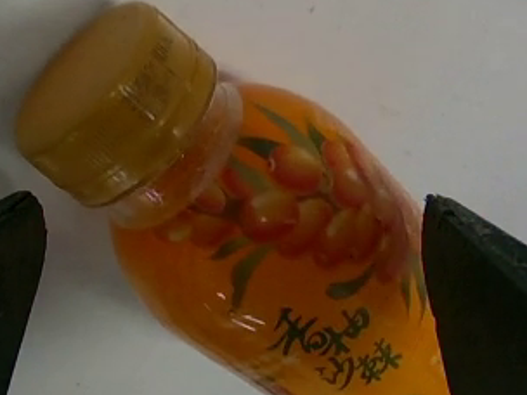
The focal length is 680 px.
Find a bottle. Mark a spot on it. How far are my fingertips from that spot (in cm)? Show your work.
Where the fingertips would meet: at (229, 209), depth ≈ 14.9 cm
Bottle: at (269, 239), depth ≈ 13.2 cm
Ahead = object depth - fingertip depth = 13.2 - 14.9 = -1.7 cm
Right of the fingertips ≈ 0.8 cm
Down from the fingertips ≈ 0.4 cm
Total distance = sqrt(ahead^2 + right^2 + down^2) = sqrt((-1.7)^2 + 0.8^2 + 0.4^2) = 1.9 cm
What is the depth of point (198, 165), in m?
0.131
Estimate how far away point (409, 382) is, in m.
0.159
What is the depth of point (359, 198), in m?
0.143
